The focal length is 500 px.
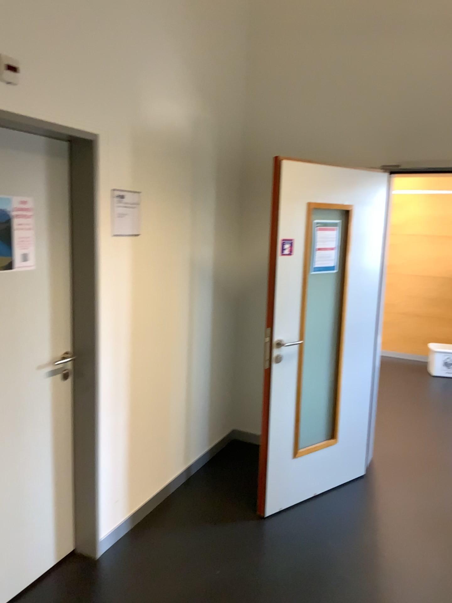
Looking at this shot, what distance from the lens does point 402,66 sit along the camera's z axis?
3.08 metres

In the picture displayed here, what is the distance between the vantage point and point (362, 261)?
3.08 meters

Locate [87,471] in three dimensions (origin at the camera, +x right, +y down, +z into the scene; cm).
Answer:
(-67, 85, 244)

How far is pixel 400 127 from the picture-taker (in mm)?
3135

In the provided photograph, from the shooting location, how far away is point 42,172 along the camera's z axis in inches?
83.7

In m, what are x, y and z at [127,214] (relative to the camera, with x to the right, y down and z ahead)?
(-0.48, -0.39, 2.46)

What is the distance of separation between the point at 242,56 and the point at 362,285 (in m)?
1.79

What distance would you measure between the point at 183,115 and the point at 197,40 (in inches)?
18.3

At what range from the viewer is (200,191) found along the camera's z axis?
10.3ft

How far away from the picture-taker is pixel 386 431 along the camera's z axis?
4137 millimetres

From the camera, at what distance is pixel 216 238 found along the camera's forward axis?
3.39 meters

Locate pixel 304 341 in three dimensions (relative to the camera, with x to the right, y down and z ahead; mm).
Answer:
(460, 273, 2941)

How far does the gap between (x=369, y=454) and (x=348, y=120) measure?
7.44 feet

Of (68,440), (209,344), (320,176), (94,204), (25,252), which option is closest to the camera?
(25,252)

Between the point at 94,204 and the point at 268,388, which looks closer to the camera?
the point at 94,204

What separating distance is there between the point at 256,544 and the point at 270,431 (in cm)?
58

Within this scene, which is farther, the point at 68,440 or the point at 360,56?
the point at 360,56

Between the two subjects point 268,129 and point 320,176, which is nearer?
point 320,176

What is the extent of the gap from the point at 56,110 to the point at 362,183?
180 cm

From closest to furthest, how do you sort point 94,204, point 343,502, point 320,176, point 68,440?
point 94,204
point 68,440
point 320,176
point 343,502

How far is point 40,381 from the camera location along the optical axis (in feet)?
7.30

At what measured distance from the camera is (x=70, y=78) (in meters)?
2.03

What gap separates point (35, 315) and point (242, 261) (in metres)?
1.83
